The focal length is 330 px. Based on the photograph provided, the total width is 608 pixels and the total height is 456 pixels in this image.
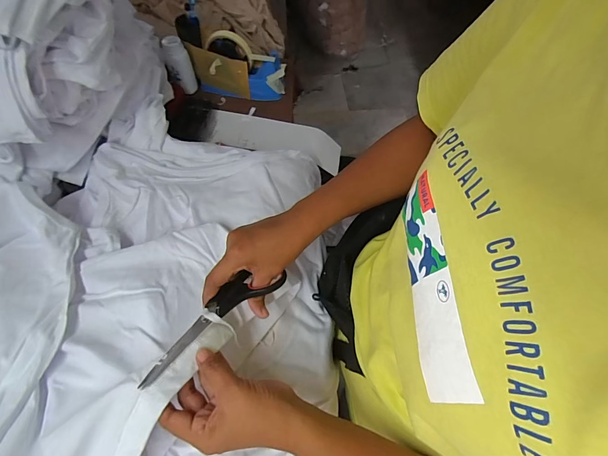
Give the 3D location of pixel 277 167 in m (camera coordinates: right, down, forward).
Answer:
(-0.040, -0.093, 0.511)

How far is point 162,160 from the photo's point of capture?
51.5 cm

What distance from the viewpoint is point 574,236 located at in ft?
0.51

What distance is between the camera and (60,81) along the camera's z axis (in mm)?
396

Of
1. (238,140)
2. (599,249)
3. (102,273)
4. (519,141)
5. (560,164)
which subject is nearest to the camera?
(599,249)

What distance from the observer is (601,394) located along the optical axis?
13.1 cm

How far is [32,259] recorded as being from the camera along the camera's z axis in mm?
416

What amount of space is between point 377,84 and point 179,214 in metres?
1.62

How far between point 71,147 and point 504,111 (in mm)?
525

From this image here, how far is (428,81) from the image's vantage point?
34.5 centimetres

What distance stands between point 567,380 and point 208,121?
2.052 feet

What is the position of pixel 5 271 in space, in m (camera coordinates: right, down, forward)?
(-0.345, 0.051, 0.386)

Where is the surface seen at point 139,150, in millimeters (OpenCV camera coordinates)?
(-251, -118, 511)

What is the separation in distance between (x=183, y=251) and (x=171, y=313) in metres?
0.08

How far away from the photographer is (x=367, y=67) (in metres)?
1.86

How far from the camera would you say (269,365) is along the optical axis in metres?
0.39

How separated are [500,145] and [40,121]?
46.5cm

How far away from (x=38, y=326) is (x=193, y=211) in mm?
212

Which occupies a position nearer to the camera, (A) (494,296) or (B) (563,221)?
(B) (563,221)

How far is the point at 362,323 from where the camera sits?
339 millimetres

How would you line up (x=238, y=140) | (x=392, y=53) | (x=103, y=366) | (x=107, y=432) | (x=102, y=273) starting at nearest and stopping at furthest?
(x=107, y=432) < (x=103, y=366) < (x=102, y=273) < (x=238, y=140) < (x=392, y=53)

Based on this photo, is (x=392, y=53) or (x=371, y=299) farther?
(x=392, y=53)
